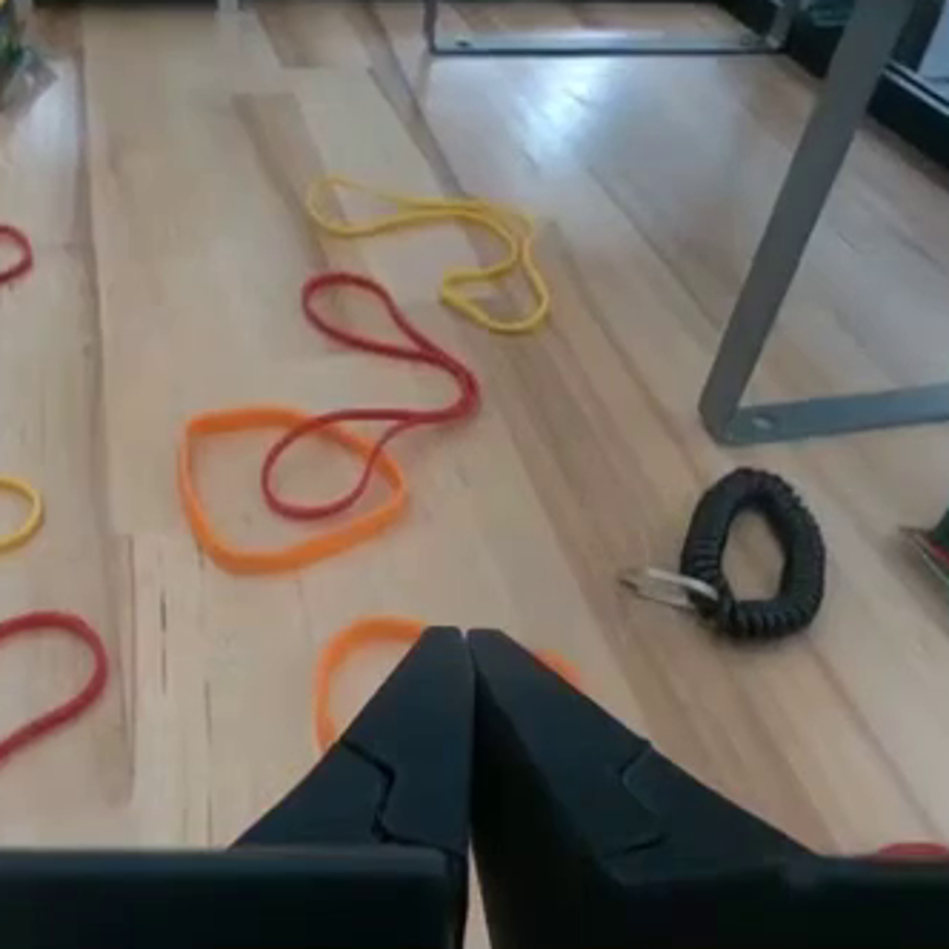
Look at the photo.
If someone accidentally deleted half the image and the black coil survived, which half went, right or left? Format: JSON -> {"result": "left"}
If this photo were printed and then turned round through a half circle, which side would the black coil be on, right or left? Format: JSON -> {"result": "left"}
